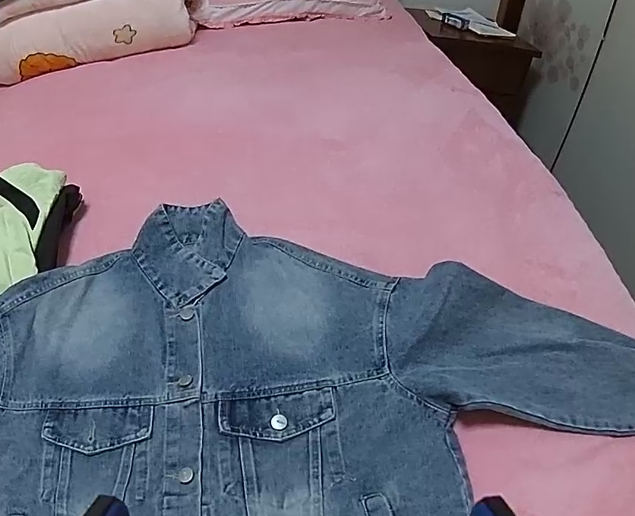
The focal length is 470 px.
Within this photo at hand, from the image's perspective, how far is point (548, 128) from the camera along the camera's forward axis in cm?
178.1

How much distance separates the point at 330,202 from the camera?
2.360 ft

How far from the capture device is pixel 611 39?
1289mm

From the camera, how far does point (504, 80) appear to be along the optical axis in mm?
1737

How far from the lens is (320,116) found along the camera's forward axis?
922mm

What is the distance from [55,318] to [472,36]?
1.683 m

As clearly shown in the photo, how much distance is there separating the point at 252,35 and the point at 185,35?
0.665 feet

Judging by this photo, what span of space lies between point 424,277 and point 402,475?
25.7 centimetres

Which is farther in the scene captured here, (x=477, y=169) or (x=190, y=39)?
(x=190, y=39)

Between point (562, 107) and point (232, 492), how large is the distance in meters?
1.885

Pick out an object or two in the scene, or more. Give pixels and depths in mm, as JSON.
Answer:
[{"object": "blue denim jacket", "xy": [222, 447], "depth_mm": 431}]

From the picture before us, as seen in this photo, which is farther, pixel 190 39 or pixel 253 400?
pixel 190 39

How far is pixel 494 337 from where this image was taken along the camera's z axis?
21.27 inches

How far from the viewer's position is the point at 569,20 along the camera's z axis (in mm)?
1508

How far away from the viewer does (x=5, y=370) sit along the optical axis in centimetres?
46.4

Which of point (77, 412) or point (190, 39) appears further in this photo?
point (190, 39)

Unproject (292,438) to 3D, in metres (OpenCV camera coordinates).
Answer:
(-0.025, 0.181, 0.443)

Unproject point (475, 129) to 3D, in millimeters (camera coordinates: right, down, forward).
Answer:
(335, -290, 940)
